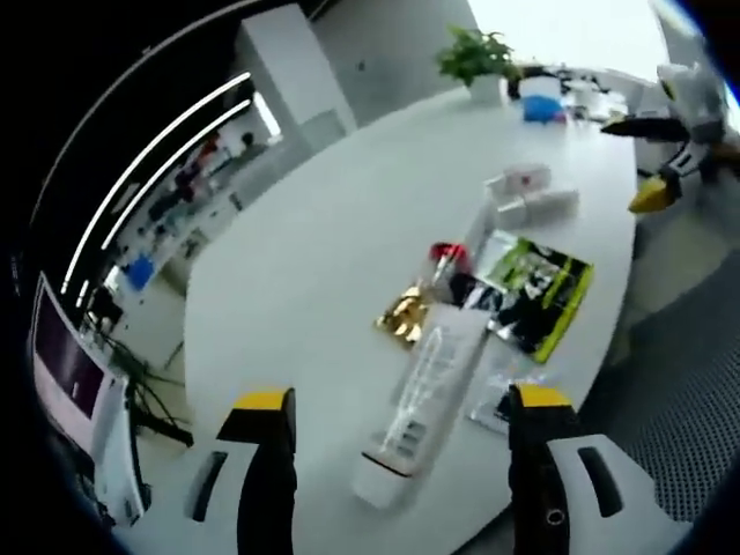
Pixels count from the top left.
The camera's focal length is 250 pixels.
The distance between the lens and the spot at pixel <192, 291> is 57 cm.
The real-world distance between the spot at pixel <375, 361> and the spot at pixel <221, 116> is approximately 525 cm.
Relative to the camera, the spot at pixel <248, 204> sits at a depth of 103 cm.
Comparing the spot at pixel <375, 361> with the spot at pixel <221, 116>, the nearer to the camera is the spot at pixel <375, 361>.
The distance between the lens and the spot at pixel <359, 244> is 37 cm.
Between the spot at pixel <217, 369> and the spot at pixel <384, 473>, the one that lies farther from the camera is the spot at pixel <217, 369>.
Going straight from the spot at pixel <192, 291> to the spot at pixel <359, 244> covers 61 cm.
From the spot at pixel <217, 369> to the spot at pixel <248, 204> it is 101 cm.
